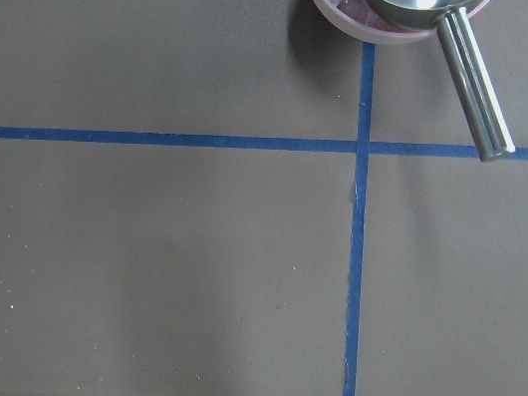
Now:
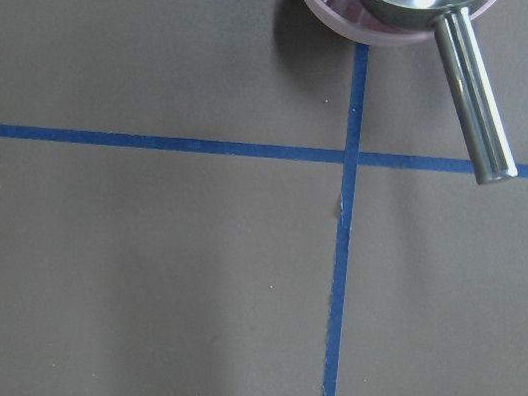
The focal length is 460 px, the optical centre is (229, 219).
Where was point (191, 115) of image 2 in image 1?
[215, 113]
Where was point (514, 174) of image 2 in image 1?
[512, 150]
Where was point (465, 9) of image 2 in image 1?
[463, 8]
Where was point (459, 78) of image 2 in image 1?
[460, 69]
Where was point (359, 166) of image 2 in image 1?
[370, 154]
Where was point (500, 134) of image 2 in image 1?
[498, 116]
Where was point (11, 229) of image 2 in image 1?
[52, 224]
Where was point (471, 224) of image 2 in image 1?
[476, 204]
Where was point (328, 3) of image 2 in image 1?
[338, 7]
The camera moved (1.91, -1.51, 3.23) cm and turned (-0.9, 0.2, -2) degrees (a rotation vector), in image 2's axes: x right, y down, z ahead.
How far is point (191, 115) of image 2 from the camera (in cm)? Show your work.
In image 1: (215, 113)
Lens distortion: small
Without the rotation = (215, 113) rotated by (0.9, -0.2, 2) degrees = (217, 105)
Parallax in x = 217 - 191 = 26 px
Pixels from centre = 217 - 229 = -12 px
Depth = (focal length × move right - pixels from centre × move ahead) / parallax = (460 × 1.91 - (-12) × 3.23) / 26 = (878.6 - (-38.76)) / 26 = 917.36 / 26 = 35.3 cm
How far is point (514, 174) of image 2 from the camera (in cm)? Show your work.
In image 1: (512, 150)
Lens distortion: small
Without the rotation = (512, 150) rotated by (0.9, -0.2, 2) degrees = (513, 153)
Parallax in y = 153 - 174 = -21 px
Pixels from centre = 153 - 219 = -66 px
Depth = (focal length × move down - pixels from centre × move ahead) / parallax = (460 × (-1.51) - (-66) × 3.23) / (-21) = (-694.6 - (-213.18)) / (-21) = -481.42 / (-21) = 22.9 cm
